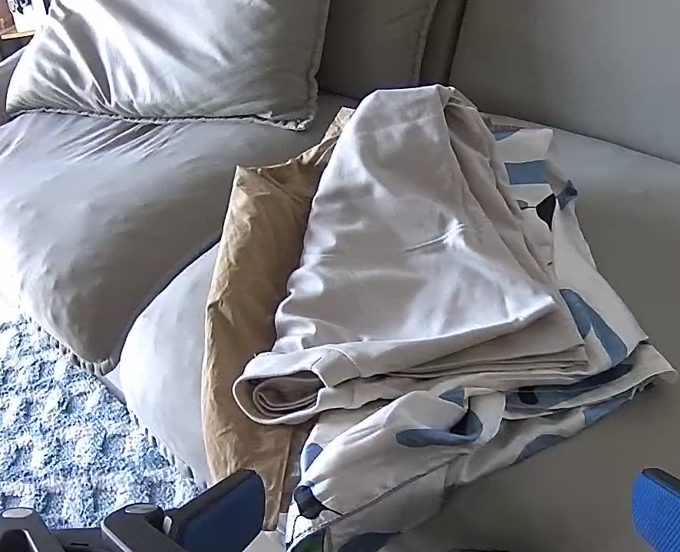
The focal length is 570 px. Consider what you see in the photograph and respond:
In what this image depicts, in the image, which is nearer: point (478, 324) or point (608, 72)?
point (478, 324)

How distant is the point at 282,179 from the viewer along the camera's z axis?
1.654 ft

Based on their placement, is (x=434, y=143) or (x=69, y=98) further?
(x=69, y=98)

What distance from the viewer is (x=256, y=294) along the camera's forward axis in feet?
1.39

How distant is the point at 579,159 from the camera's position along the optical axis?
66.0cm

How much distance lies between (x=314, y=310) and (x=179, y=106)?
0.67m

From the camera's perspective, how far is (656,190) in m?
0.59

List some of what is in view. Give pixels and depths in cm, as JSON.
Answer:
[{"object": "rug", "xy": [10, 435], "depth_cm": 95.9}, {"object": "clothes", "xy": [432, 290], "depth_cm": 40.2}]

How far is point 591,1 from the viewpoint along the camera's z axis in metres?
0.72

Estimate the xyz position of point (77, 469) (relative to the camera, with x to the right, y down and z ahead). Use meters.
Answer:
(-0.469, 0.314, 0.869)

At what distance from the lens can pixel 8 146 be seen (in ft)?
3.40

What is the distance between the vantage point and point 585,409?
35.9 centimetres

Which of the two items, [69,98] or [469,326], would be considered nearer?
[469,326]

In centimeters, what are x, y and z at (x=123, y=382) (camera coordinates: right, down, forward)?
(-22.7, 10.3, 55.0)

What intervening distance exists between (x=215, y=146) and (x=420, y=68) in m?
0.41

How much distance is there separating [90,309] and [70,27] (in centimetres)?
80.7

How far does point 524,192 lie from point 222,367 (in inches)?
11.71

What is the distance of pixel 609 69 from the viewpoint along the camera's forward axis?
28.65 inches
